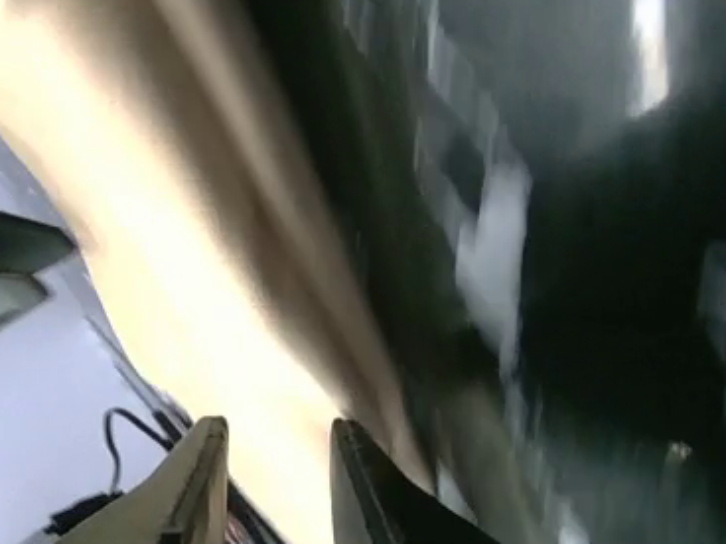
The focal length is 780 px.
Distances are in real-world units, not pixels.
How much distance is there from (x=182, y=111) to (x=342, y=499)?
0.067 m

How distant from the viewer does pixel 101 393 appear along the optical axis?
95.5cm

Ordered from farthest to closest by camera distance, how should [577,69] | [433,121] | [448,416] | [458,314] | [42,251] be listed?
[42,251] → [448,416] → [458,314] → [433,121] → [577,69]

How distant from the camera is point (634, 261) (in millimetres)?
76

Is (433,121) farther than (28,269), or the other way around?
(28,269)

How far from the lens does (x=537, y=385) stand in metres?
0.105

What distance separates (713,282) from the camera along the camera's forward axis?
0.229 feet

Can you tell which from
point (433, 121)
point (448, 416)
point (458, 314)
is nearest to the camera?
point (433, 121)

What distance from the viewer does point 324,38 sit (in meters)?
0.100

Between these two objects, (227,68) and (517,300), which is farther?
(227,68)

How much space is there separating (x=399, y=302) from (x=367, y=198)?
0.021m

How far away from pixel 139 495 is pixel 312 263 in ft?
0.172

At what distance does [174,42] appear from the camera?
0.399 ft

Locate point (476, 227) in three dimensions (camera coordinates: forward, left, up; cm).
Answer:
(9.5, -1.3, 0.5)

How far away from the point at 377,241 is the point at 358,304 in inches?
0.83

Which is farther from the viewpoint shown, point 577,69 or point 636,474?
point 636,474

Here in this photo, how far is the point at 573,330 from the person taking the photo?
91 mm

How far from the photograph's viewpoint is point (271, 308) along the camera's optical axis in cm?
14.0

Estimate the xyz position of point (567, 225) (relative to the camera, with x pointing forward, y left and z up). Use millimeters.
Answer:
(81, -20, 5)

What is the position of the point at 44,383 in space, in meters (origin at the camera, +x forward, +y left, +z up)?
(0.901, 0.388, -0.135)

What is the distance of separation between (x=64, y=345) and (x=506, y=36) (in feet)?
2.990

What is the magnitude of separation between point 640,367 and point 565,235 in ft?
0.054

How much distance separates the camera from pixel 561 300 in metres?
0.090
